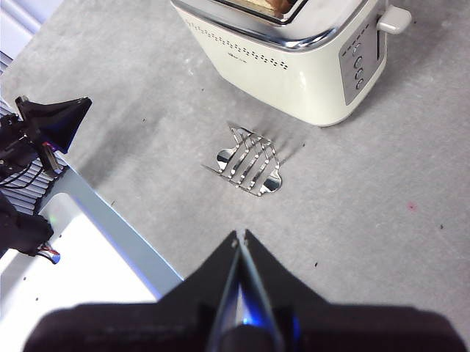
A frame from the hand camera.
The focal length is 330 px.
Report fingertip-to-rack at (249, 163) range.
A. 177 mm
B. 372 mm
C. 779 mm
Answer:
B. 372 mm
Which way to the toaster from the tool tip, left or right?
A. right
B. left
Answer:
A. right
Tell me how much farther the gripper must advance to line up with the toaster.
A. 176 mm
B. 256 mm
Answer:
B. 256 mm
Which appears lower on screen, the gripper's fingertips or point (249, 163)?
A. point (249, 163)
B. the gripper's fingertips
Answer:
B. the gripper's fingertips
